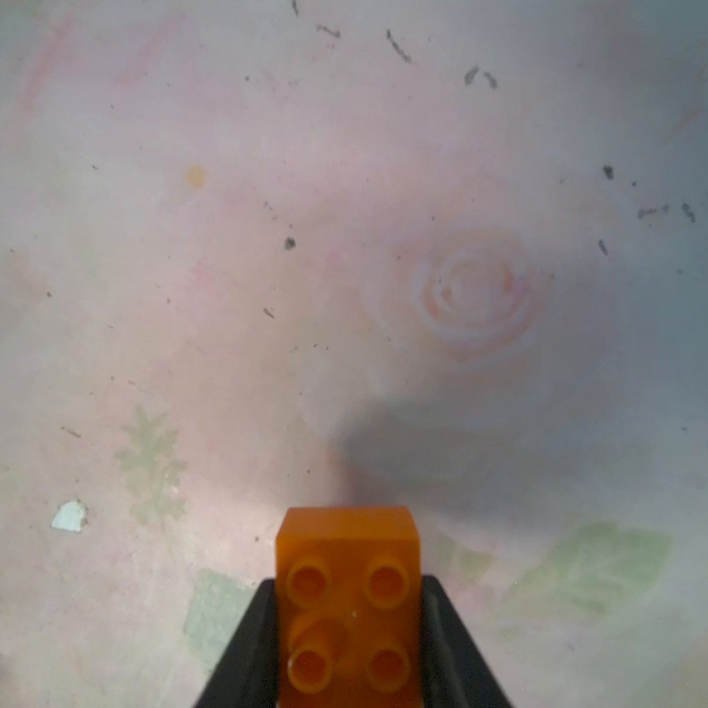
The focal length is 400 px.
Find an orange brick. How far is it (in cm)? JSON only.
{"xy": [347, 554], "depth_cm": 8.0}
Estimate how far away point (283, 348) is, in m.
0.123
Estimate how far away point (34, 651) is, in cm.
13.2
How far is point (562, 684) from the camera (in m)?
0.132
